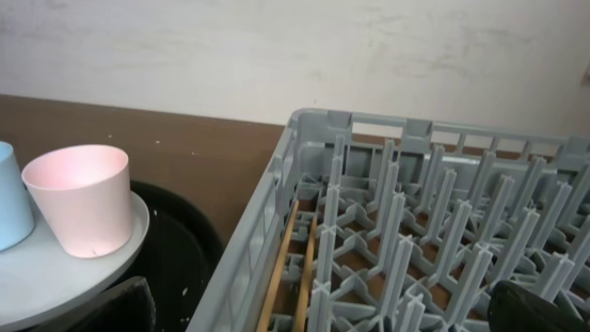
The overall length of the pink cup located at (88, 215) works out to 10.1 cm.
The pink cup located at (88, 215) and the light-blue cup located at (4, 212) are 9.3 cm apart.
